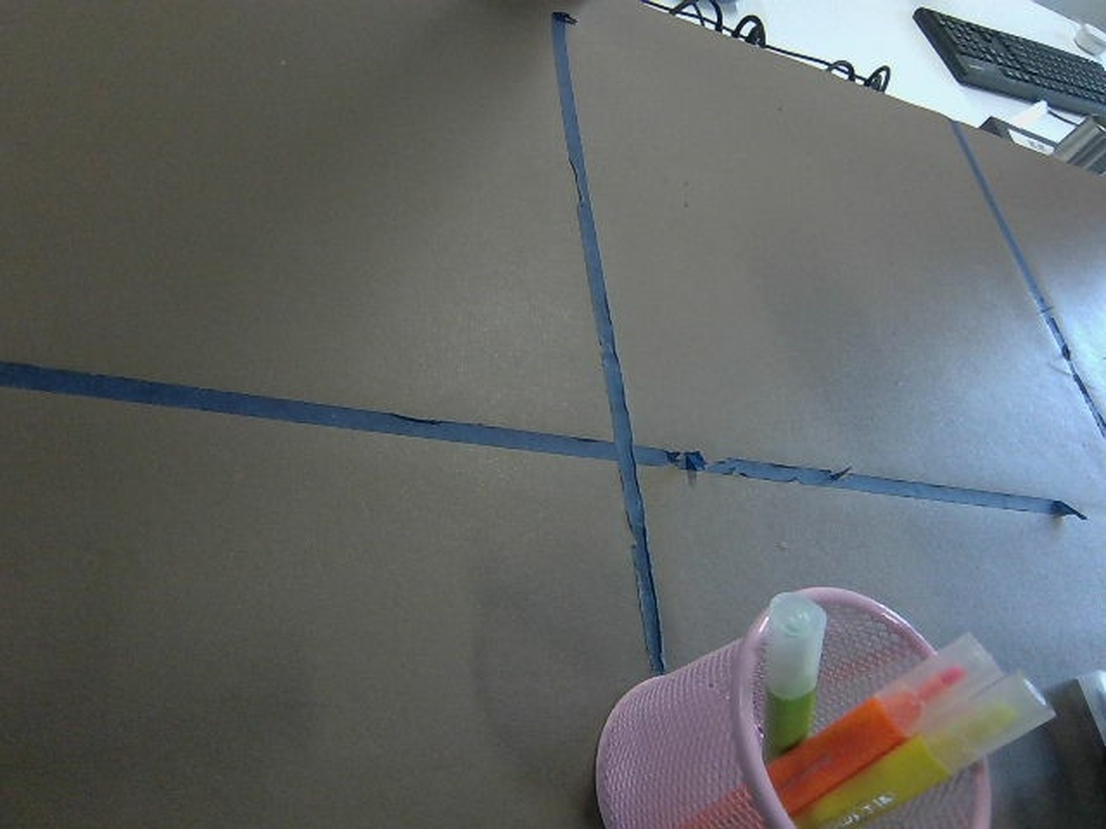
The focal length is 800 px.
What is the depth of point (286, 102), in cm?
40.8
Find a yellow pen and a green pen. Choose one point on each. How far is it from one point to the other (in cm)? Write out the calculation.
Yellow pen: at (1011, 707), depth: about 23.7 cm
Green pen: at (797, 620), depth: about 22.1 cm
Gap in the image plane: about 7.4 cm
Depth gap = 23.7 - 22.1 = 1.6 cm
Straight-line distance = sqrt(gap in the image plane^2 + depth gap^2) = sqrt(7.4^2 + 1.6^2) = 7.6 cm
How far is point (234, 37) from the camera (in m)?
0.418
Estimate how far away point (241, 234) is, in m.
0.357
